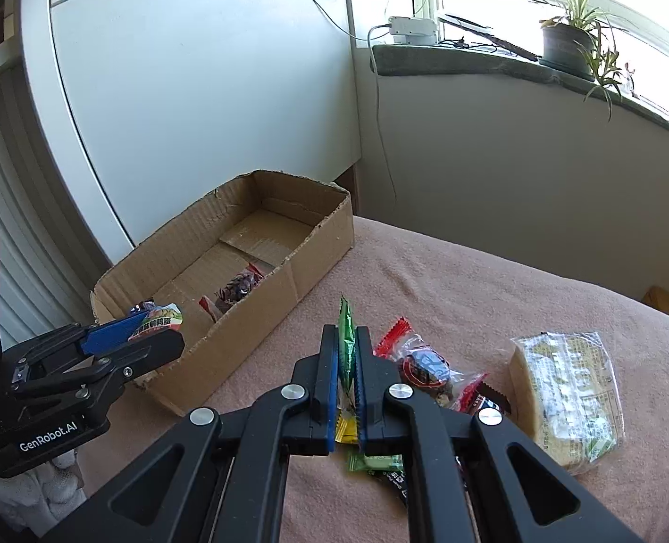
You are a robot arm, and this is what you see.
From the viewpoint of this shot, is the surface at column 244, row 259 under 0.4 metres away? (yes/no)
yes
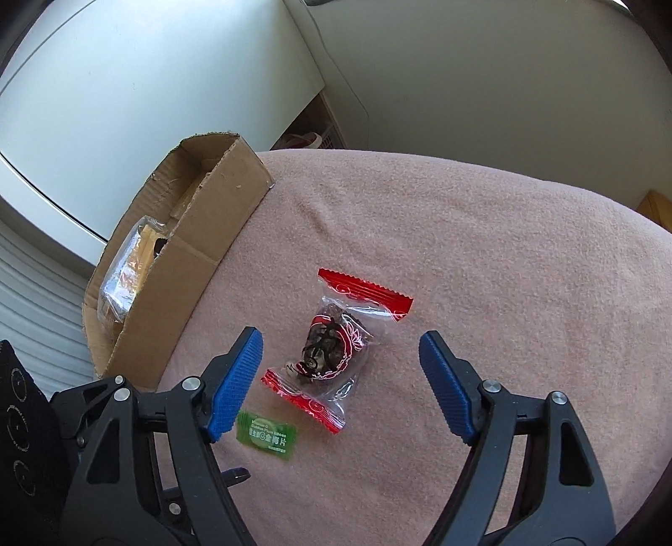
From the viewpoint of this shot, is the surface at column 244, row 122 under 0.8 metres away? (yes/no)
yes
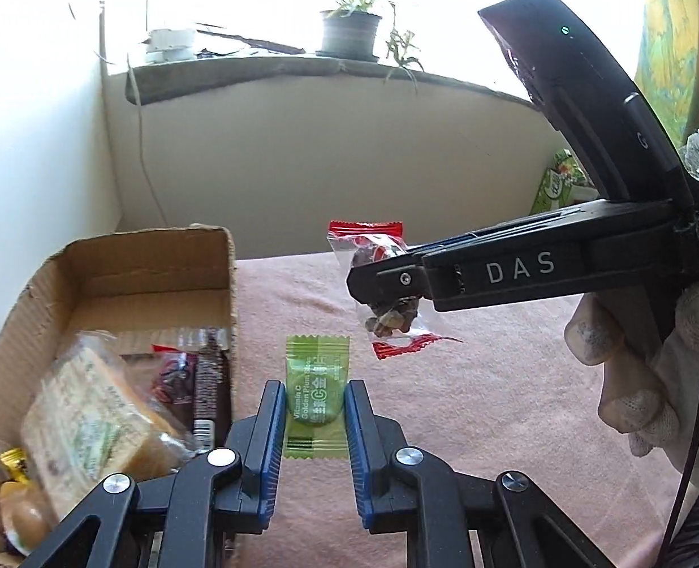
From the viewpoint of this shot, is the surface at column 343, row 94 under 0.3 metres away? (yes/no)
no
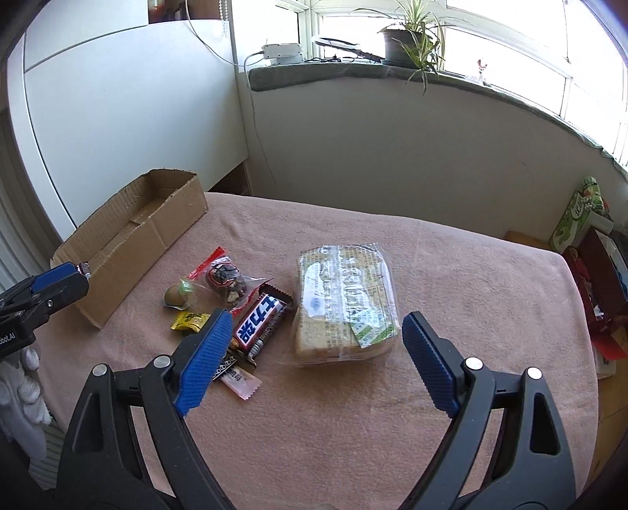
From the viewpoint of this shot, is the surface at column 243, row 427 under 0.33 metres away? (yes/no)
yes
